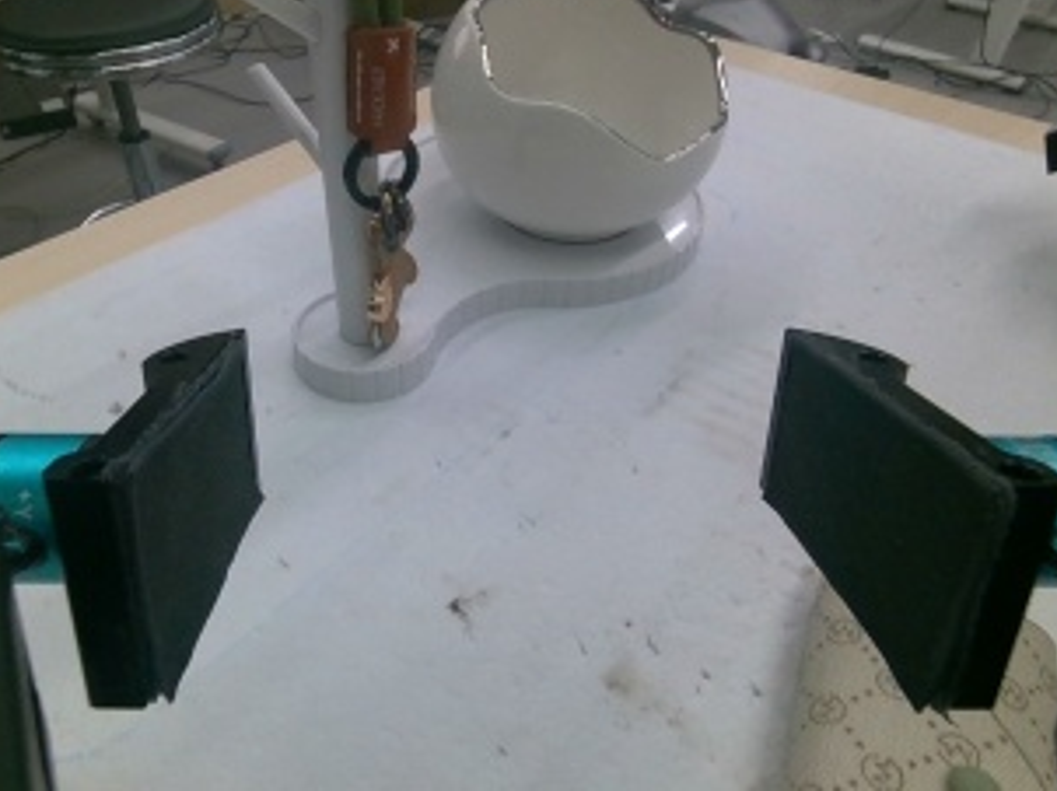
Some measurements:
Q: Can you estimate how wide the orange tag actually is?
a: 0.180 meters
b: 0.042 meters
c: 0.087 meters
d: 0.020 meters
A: d: 0.020 meters
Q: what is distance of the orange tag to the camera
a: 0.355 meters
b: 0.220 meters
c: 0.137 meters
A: b: 0.220 meters
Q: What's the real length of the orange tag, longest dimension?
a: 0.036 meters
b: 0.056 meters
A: a: 0.036 meters
